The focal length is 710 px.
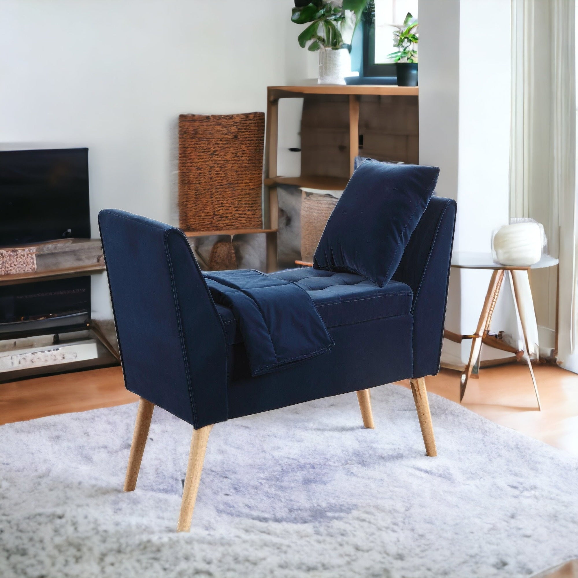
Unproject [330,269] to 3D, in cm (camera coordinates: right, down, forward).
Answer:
(14, -7, 248)

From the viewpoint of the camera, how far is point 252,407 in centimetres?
195

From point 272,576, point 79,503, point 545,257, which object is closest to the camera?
point 272,576

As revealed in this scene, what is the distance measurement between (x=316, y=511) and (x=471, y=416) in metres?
0.90

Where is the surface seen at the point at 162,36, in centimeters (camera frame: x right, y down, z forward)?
(-68, -136, 384)

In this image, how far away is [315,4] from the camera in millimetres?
3787

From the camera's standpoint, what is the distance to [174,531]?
6.17 feet

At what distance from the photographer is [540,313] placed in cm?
339

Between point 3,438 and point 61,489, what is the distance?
1.75ft

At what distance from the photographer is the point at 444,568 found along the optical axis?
1.69m

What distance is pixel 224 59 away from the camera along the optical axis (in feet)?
13.2

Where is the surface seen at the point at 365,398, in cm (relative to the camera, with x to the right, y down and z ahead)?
(28, 39, 255)

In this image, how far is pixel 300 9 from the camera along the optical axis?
3807 mm

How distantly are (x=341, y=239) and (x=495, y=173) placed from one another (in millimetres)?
1149

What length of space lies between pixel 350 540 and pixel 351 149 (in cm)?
219

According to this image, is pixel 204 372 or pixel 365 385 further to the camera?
pixel 365 385

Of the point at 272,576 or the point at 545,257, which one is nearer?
the point at 272,576

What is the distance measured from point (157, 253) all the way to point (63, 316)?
6.86 ft

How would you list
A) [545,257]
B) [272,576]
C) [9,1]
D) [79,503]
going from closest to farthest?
[272,576], [79,503], [545,257], [9,1]

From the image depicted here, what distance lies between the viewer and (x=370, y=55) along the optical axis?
4.13 metres

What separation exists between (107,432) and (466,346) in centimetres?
164

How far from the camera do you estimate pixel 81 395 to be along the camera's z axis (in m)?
3.05
